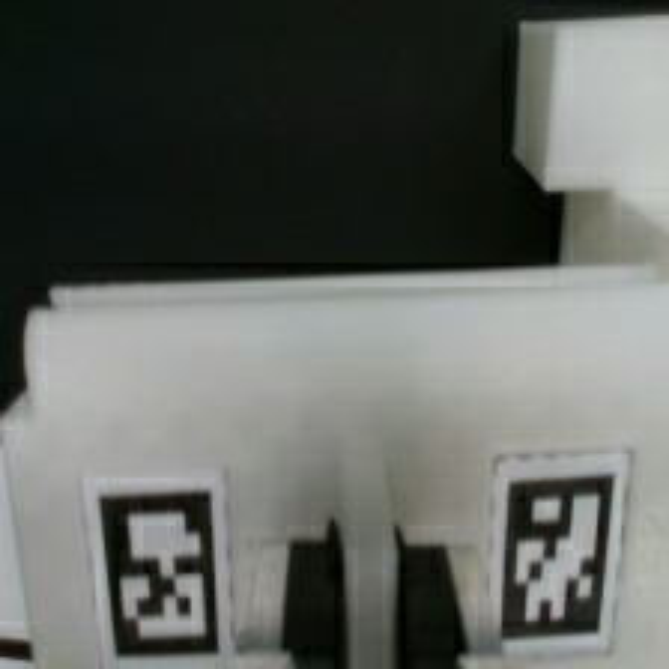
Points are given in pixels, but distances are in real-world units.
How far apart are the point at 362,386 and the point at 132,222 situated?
0.087m

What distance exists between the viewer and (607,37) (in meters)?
0.102

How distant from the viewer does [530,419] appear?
0.369ft

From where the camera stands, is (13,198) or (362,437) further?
(13,198)

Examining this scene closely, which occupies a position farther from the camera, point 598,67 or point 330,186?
point 330,186

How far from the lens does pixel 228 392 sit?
0.361ft

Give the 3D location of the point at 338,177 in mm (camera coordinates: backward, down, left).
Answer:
(-143, -26, 0)

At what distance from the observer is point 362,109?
0.456 feet

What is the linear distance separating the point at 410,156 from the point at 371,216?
0.050 feet

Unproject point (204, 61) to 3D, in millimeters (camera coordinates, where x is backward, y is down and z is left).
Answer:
(-140, -45, 40)

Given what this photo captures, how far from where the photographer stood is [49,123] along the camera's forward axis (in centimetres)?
14.8

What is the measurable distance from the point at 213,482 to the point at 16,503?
4.9cm

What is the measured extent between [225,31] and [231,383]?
63 mm

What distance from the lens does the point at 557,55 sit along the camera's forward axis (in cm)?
10.4

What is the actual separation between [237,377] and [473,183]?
7.7 centimetres

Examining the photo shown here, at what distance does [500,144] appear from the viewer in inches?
5.42

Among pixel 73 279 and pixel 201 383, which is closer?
pixel 201 383

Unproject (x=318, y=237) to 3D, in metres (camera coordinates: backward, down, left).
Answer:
(-0.148, -0.016, 0.007)

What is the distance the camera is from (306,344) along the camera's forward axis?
10.8cm

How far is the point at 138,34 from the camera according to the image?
140mm

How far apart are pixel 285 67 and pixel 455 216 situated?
0.057 meters
